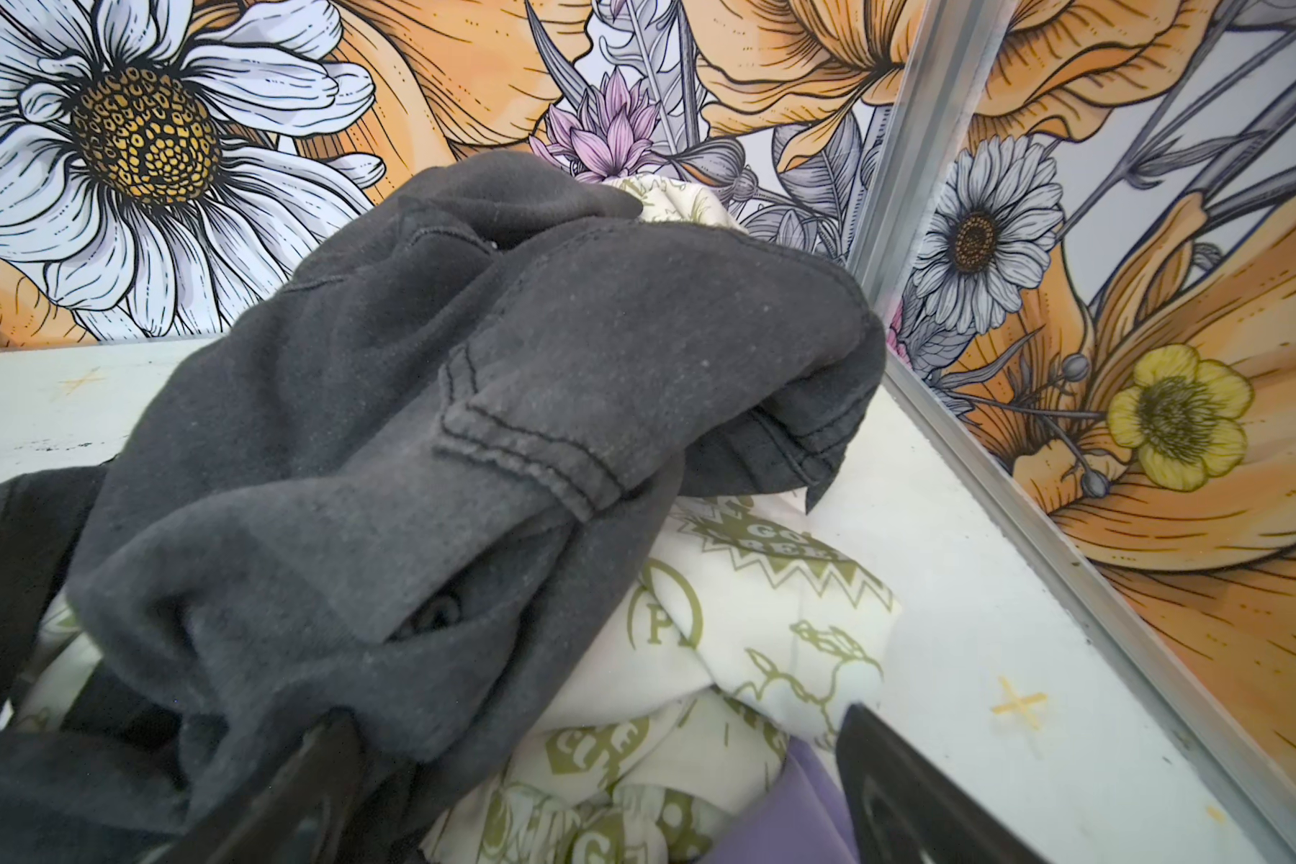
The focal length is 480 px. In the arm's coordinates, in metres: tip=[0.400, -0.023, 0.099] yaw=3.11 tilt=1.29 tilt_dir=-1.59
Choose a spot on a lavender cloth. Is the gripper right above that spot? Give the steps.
Lavender cloth: at (798, 829)
Spot straight below the gripper: (599, 818)
Gap right in the image: about 0.054 m
Gap up in the image: about -0.003 m
Image right, in the arm's axes = (cos(yaw), sin(yaw)) = (cos(3.11), sin(3.11)) = (-1.000, 0.032)
Image up, in the arm's axes = (-sin(yaw), cos(yaw)) = (-0.032, -1.000)
Move = gap right * image right + gap up * image up = 0.054 * (-1.000, 0.032) + (-0.003) * (-0.032, -1.000) = (-0.054, 0.005) m
Goal = tip + move = (0.400, -0.023) + (-0.054, 0.005) = (0.346, -0.018) m
Distance to move = sqrt((-0.054)^2 + 0.005^2) = 0.054 m
Lined up (within 0.02 m)? 0.054 >= 0.02, so no
